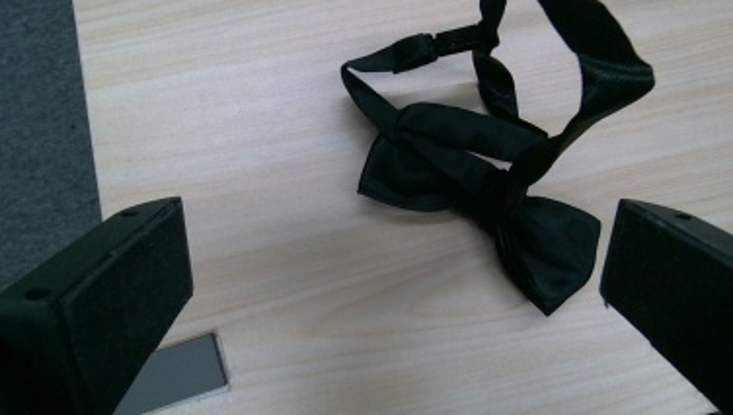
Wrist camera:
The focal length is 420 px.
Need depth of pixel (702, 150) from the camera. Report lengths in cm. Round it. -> Around 19 centimeters
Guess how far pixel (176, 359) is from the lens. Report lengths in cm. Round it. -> Around 16 centimeters
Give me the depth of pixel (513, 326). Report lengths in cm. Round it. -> Around 17 centimeters
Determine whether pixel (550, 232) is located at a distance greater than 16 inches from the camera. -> No
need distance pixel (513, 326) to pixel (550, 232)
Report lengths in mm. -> Around 41 millimeters
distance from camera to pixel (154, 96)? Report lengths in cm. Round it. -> Around 18 centimeters
